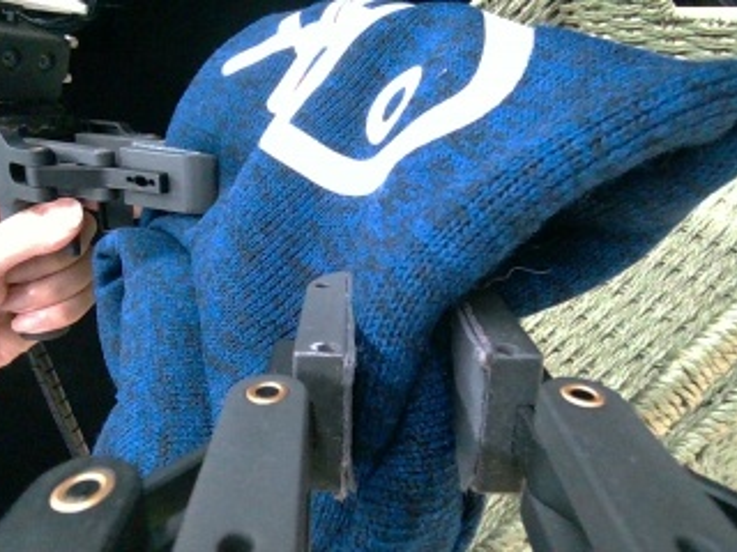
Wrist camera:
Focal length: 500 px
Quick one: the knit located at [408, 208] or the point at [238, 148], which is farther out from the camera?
point at [238, 148]
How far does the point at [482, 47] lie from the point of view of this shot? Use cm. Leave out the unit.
9.5
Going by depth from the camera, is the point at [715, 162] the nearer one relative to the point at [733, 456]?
Yes
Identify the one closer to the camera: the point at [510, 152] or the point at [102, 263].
point at [510, 152]
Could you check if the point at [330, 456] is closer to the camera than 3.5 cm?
No
